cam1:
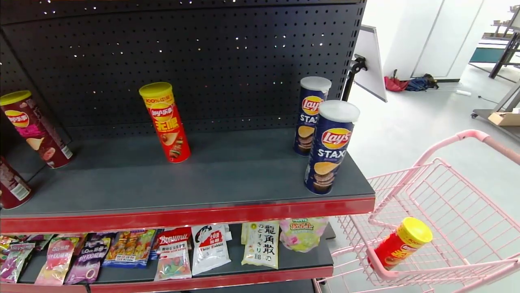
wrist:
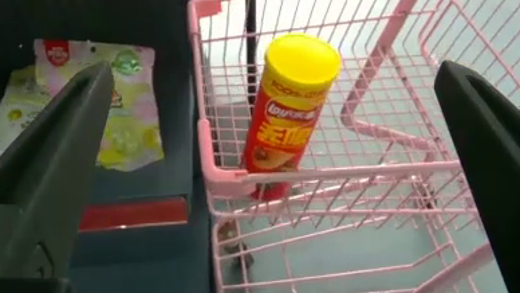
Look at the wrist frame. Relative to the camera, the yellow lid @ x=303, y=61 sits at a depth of 40 centimetres.
